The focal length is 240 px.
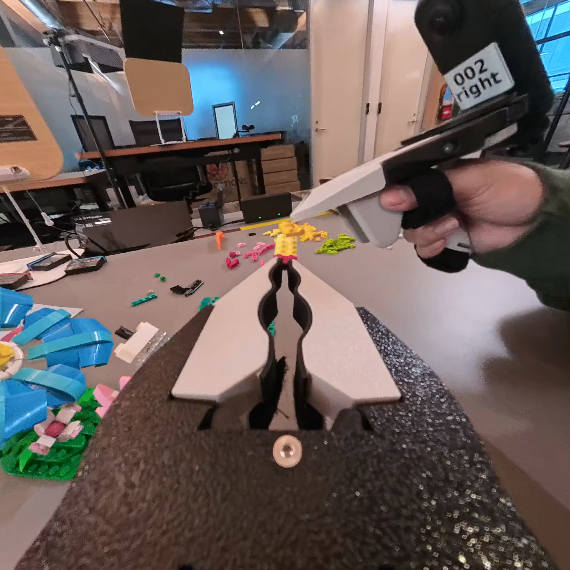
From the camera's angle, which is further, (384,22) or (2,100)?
(384,22)

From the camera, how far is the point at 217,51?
3001 mm

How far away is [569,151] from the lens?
1406mm

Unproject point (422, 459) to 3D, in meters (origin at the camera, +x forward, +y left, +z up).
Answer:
(0.049, -0.028, -0.036)

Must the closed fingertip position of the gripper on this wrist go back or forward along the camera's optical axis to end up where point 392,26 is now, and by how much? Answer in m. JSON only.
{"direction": "forward", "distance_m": 3.369}

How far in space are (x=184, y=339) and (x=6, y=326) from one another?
175 mm

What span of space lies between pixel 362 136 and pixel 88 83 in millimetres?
3849

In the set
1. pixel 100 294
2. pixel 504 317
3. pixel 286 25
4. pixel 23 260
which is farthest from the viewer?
pixel 286 25

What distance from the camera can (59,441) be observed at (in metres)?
0.155

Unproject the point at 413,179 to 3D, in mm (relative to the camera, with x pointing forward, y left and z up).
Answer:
(151, -81, 66)

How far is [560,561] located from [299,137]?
4475mm

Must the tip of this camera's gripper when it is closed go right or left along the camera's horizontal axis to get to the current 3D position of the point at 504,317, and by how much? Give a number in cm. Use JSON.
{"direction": "right", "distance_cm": 23.0}

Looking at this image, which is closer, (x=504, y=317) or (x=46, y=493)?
(x=46, y=493)

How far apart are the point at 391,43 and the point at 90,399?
5.386m

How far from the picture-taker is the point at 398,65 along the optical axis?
3.818 meters

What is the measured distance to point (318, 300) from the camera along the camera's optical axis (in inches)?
3.90

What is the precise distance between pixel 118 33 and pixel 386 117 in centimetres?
396.0

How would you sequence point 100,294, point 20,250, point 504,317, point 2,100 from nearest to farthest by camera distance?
point 504,317 < point 100,294 < point 2,100 < point 20,250

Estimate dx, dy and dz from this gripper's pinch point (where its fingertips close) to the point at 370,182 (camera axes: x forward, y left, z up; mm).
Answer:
(-2, -53, 49)

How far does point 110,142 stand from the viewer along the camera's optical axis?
208.5cm

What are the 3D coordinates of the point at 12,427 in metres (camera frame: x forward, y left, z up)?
(0.121, 0.138, -0.072)

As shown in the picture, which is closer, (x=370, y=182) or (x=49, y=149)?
(x=370, y=182)

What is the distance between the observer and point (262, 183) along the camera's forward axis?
206.6 cm

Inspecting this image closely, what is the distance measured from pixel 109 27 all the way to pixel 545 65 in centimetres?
605.4

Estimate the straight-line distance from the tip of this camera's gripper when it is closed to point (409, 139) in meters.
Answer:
0.136

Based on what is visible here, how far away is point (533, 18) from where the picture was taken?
12.130 feet

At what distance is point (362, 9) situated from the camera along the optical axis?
3311 millimetres
